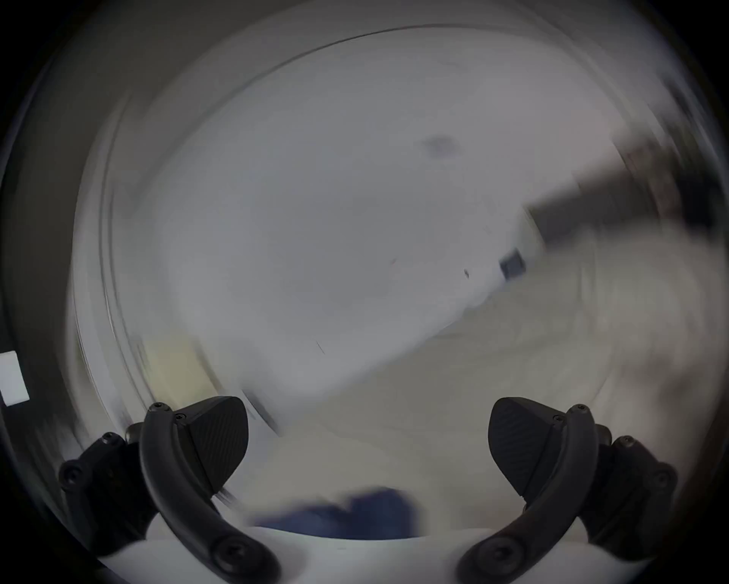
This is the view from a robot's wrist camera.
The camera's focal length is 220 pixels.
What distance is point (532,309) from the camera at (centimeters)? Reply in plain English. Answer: Along the camera's viewing axis, point (532,309) is 61.9 cm out.
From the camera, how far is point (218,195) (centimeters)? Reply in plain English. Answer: Along the camera's viewing axis, point (218,195) is 128.4 cm out.
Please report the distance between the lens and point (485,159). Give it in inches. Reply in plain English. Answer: The z-distance from the camera to point (485,159) is 44.0 in.
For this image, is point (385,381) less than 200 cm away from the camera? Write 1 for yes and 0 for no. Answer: 1
